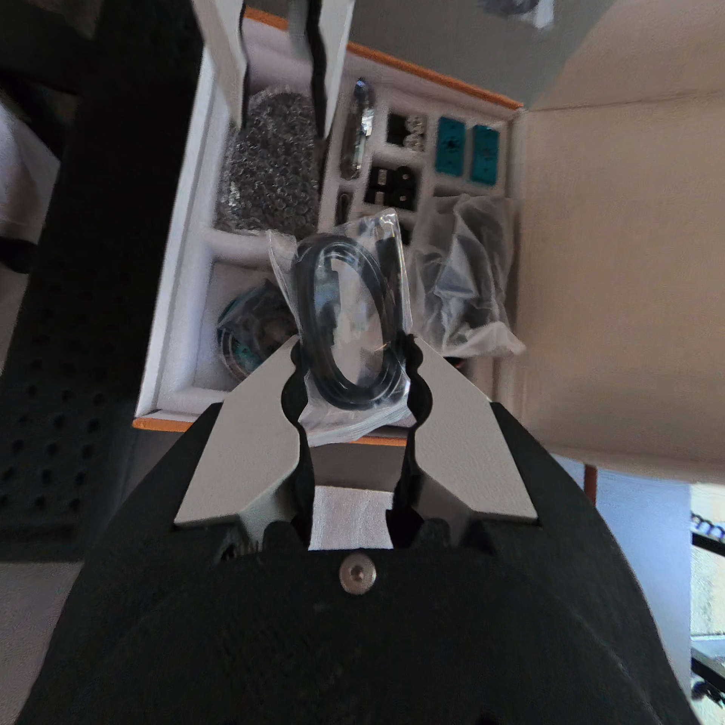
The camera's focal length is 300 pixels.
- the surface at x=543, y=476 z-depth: 2.8 inches
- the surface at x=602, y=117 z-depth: 11.0 inches
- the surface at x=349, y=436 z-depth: 6.4 inches
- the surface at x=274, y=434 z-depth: 3.2 inches
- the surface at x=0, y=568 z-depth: 9.6 inches
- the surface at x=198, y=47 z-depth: 11.7 inches
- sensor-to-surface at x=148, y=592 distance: 2.0 inches
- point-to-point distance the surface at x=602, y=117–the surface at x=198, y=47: 15.4 inches
